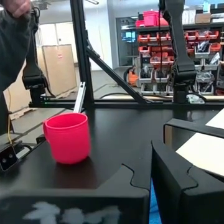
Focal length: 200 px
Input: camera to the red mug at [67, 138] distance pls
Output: 40.9 centimeters
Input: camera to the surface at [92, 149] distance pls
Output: 49.3 centimeters
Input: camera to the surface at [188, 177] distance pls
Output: 6.2 centimeters
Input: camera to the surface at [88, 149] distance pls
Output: 45.5 centimeters
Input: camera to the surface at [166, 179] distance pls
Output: 7.2 centimeters
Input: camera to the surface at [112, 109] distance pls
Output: 76.2 centimeters
